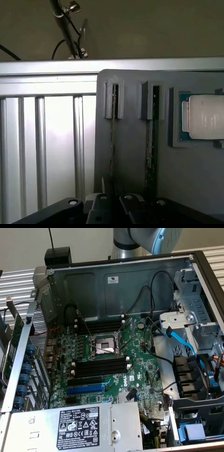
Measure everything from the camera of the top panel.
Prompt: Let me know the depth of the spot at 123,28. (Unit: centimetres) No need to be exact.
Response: About 107 centimetres.

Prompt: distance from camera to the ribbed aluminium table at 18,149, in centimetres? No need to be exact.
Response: About 18 centimetres.

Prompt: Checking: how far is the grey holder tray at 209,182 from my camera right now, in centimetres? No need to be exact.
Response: About 19 centimetres.

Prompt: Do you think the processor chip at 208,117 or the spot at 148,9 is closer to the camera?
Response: The processor chip at 208,117.

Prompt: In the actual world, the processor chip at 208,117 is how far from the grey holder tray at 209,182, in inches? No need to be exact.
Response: About 3 inches.

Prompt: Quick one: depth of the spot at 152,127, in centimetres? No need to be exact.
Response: About 18 centimetres.

